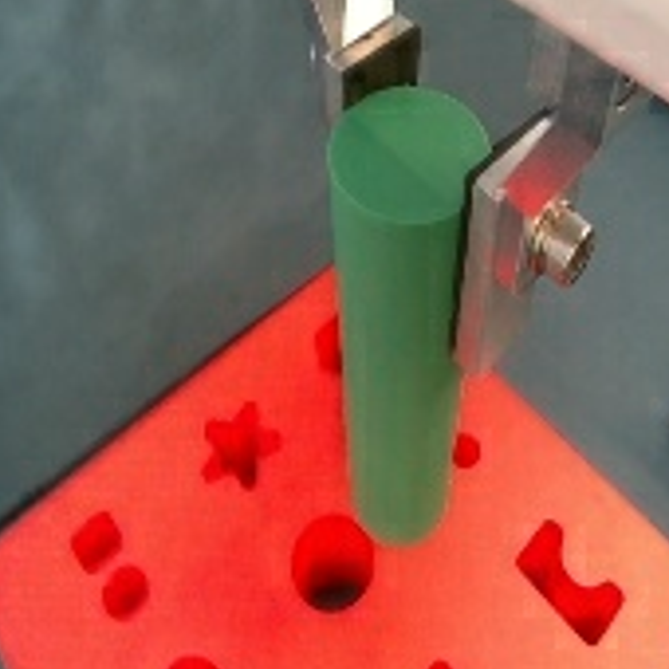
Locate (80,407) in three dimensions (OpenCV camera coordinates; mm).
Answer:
(-142, 31, 357)

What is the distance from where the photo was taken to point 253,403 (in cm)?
31.1

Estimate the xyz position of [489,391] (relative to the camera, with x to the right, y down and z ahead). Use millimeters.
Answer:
(79, 22, 306)

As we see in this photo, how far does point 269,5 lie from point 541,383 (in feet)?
0.816

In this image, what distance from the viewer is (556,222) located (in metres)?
0.107

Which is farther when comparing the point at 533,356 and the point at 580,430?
the point at 533,356

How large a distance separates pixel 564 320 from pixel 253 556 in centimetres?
24.1

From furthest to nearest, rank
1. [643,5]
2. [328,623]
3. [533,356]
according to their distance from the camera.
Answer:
[533,356], [328,623], [643,5]

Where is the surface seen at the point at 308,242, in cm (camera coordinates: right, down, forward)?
(-1.6, -4.5, 41.8)

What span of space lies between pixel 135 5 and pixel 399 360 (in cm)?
30.7

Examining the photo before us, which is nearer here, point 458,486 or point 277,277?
point 458,486

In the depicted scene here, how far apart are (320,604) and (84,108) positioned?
0.242 m

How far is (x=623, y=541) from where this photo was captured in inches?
10.17

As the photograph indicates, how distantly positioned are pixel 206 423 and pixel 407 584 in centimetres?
11.6

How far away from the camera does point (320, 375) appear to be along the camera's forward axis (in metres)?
0.318

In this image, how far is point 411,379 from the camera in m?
0.140

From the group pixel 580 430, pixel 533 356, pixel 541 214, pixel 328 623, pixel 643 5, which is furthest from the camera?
pixel 533 356

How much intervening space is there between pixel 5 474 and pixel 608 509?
0.309 meters

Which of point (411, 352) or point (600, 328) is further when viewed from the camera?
point (600, 328)

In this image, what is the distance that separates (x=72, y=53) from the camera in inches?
14.18

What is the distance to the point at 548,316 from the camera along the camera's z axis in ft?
1.311

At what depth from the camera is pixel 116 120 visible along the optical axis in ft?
1.210

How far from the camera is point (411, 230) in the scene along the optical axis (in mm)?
116
